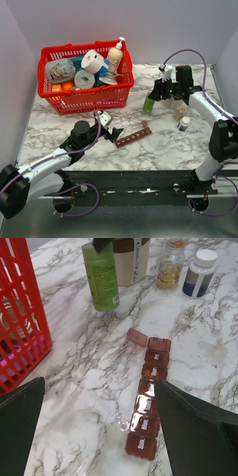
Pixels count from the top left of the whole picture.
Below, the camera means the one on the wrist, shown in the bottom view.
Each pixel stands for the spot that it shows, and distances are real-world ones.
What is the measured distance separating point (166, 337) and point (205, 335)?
3.01 inches

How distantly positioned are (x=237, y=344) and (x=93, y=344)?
10.56 inches

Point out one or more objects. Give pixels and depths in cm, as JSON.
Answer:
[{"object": "strip", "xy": [148, 396], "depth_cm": 29.1}]

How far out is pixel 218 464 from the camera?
70 mm

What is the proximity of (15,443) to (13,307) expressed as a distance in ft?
0.616

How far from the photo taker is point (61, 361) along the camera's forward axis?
35.5cm

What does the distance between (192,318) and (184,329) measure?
0.039m

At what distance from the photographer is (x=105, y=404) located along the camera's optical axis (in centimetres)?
31.0

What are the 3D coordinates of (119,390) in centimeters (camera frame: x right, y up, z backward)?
(0.0, -5.5, -32.3)

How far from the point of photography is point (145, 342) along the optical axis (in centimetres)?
34.8

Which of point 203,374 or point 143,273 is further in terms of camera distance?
point 143,273

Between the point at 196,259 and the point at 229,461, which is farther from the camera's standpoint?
the point at 196,259

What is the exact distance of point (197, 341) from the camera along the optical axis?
0.376 m

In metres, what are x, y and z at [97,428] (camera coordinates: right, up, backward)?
(-0.033, -0.107, -0.289)

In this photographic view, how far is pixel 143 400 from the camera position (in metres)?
0.288

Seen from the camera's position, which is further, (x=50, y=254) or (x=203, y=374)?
(x=50, y=254)

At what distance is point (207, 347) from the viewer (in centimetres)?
36.8

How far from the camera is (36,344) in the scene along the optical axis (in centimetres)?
31.8
